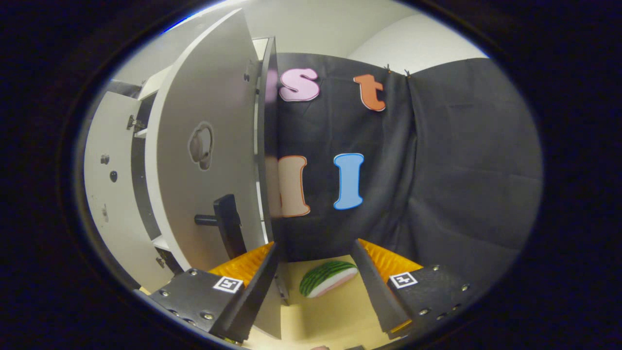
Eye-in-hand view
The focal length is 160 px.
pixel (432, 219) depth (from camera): 66.1 cm.
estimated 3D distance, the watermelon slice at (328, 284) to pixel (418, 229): 65.7 cm.
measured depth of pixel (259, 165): 31.3 cm.
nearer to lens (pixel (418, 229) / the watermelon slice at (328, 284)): The watermelon slice at (328, 284).
